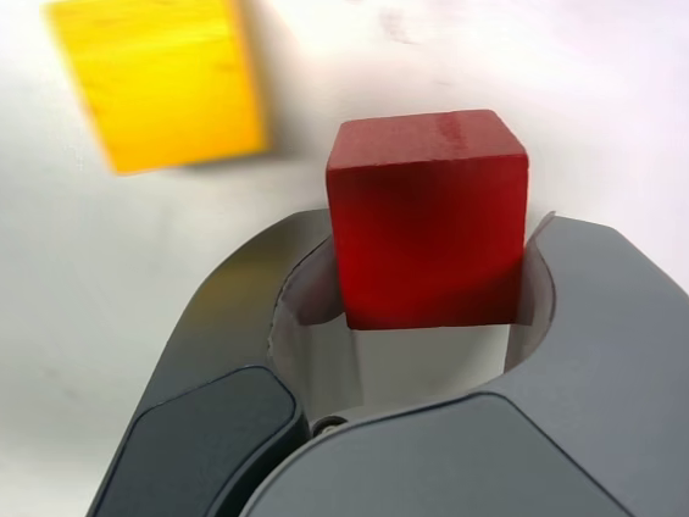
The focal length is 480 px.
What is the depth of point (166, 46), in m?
0.106
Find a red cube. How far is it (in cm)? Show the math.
Pixel: (427, 222)
Edge pixels: (332, 227), (526, 214)
Span in pixels = sqrt((526 - 332)**2 + (227 - 214)**2) = 194 px
True span ~ 3.8 cm
Depth = focal length * true span / span in pixels = 480 * 3.8 / 194 = 9.4 cm
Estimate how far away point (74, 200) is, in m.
0.164
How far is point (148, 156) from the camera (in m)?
0.118
